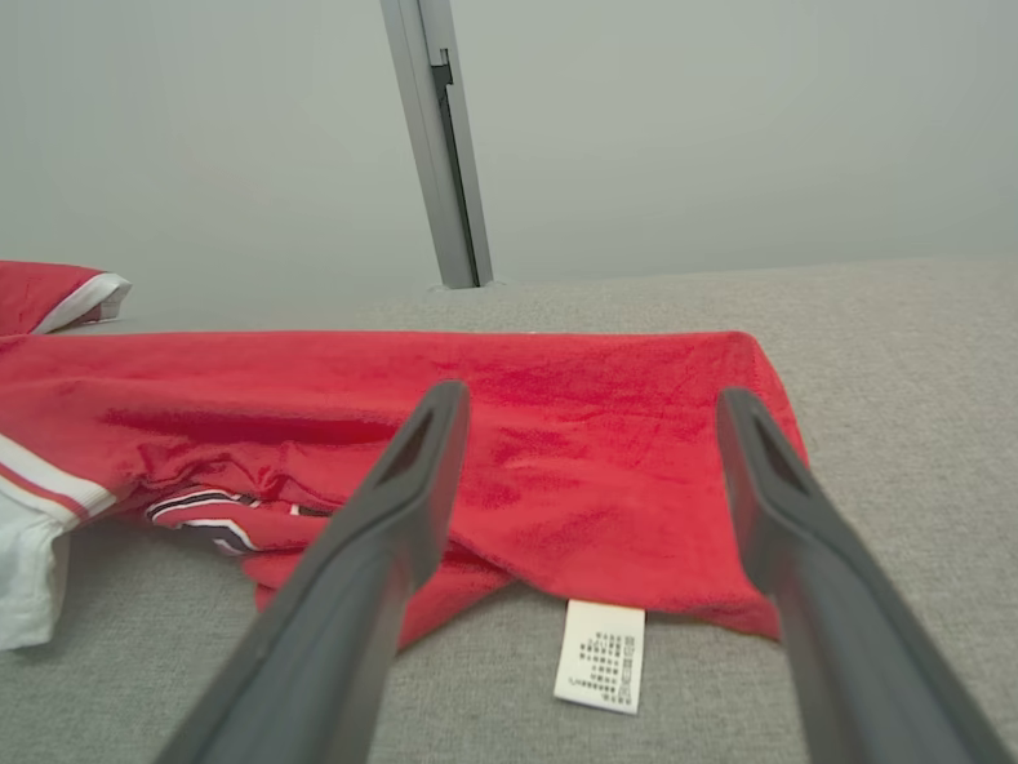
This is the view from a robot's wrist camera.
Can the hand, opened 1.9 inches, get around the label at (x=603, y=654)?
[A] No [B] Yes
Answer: [B] Yes
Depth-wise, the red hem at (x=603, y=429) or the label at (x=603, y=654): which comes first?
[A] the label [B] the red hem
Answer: [A] the label
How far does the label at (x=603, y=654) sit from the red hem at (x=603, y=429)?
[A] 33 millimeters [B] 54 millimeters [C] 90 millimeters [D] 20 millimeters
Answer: [C] 90 millimeters
